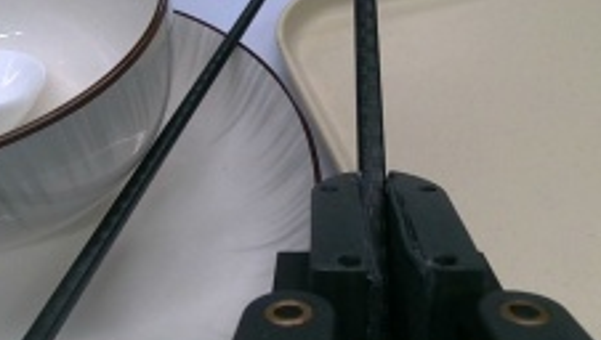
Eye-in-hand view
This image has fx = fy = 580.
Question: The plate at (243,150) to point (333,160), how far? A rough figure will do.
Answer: 3 cm

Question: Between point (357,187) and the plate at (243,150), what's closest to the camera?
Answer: point (357,187)

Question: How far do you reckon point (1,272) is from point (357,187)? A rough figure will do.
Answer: 12 cm

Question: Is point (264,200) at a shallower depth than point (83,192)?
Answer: no

